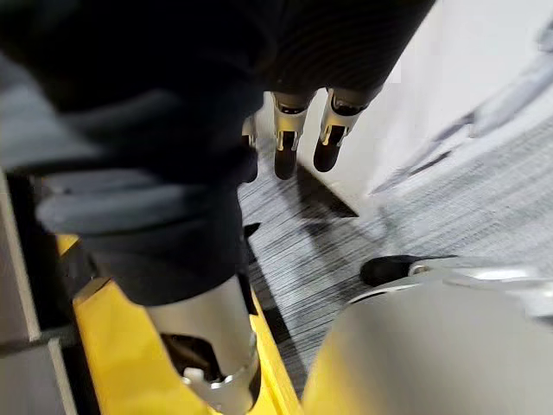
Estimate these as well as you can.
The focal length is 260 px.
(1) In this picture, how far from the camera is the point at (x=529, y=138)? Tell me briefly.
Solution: Approximately 44.8 cm.
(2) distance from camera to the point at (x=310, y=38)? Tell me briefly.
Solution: 6.2 cm.
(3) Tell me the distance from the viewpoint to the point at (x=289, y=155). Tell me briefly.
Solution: Approximately 16.4 cm.
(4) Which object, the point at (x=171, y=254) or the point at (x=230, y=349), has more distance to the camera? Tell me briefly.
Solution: Farther: the point at (x=230, y=349)
